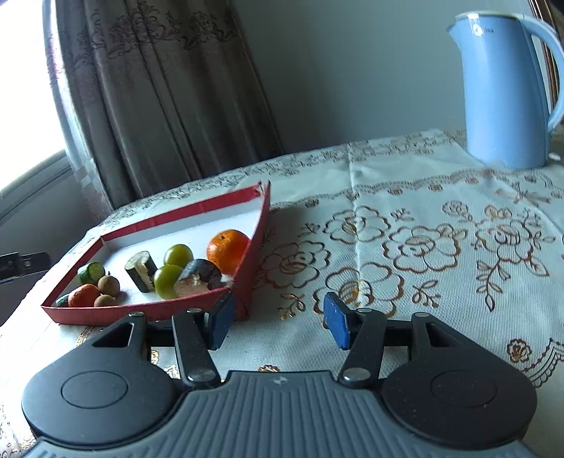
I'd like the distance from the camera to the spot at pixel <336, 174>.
Approx. 390 mm.

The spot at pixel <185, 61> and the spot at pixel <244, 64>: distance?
Approx. 353 mm.

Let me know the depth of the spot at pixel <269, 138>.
Approx. 1258 mm.

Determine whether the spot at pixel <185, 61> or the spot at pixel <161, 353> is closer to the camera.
The spot at pixel <161, 353>.

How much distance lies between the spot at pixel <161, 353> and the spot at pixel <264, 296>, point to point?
Approx. 98 mm.

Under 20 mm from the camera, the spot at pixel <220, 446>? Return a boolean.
False

